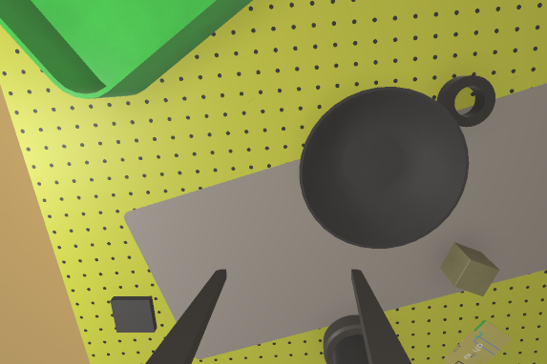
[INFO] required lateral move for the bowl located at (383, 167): right
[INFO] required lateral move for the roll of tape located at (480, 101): right
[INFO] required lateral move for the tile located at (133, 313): left
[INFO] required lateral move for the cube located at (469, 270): right
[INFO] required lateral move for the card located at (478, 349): right
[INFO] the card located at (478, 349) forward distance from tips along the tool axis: 221 mm
